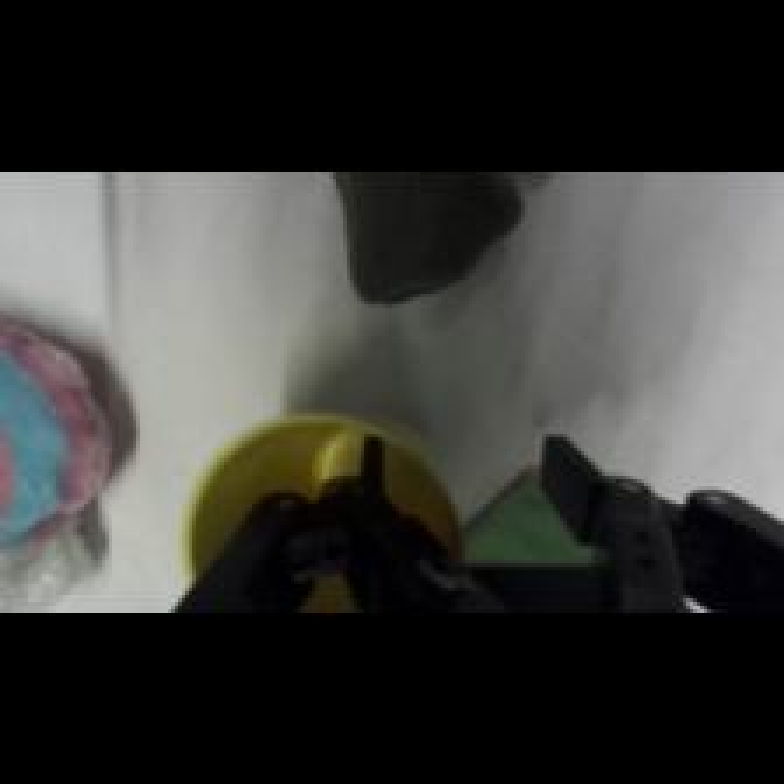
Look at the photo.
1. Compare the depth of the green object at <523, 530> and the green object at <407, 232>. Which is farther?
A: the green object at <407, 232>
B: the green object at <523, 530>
B
